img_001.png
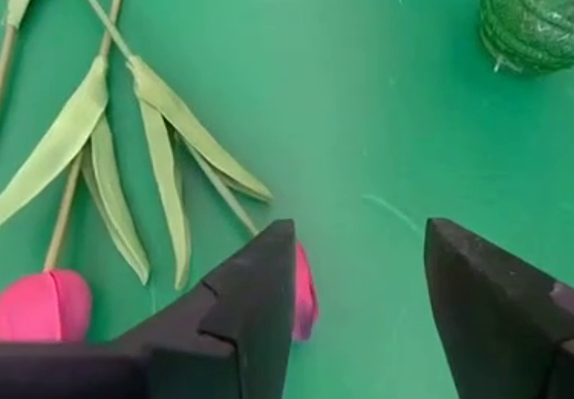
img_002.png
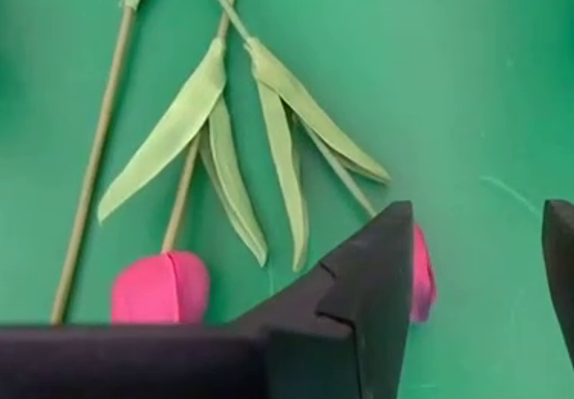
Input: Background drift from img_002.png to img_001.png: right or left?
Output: left
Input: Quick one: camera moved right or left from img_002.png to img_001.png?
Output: right
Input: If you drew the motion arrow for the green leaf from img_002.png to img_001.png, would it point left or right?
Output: left
